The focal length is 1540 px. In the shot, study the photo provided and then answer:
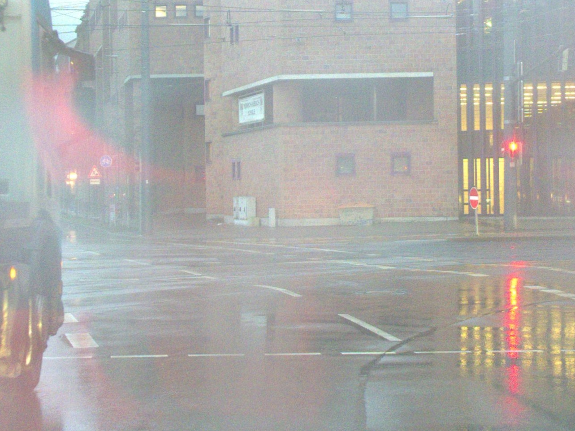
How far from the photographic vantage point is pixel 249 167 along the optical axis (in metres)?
75.4

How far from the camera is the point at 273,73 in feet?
230

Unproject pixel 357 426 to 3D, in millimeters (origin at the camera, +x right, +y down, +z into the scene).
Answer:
(454, 1355, 9952)

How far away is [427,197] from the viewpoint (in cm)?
6645

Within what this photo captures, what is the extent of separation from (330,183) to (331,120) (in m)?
2.69

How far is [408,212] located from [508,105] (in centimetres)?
626

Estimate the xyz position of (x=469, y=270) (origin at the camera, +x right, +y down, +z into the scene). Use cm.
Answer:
(320, 97, 2702)

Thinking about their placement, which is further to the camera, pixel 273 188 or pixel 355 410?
pixel 273 188

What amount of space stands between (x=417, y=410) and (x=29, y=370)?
263cm

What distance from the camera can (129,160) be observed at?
79.3 metres

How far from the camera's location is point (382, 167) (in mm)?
66651

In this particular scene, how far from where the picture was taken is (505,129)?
6599 cm

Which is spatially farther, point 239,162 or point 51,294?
point 239,162

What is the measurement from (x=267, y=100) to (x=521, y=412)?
62.0m

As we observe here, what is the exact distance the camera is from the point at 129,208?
78.9 metres

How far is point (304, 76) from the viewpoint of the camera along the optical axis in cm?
6671

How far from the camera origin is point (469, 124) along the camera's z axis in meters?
66.3

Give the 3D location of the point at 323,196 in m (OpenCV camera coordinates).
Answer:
(1.56, -0.85, 66.77)

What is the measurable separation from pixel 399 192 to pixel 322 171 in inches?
134

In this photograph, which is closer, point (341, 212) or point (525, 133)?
point (525, 133)

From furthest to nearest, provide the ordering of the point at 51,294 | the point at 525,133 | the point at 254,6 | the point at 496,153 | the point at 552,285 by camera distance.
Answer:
the point at 254,6, the point at 496,153, the point at 525,133, the point at 552,285, the point at 51,294

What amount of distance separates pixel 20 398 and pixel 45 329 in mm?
594

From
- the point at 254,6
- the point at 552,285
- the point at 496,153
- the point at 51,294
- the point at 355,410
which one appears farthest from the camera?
the point at 254,6
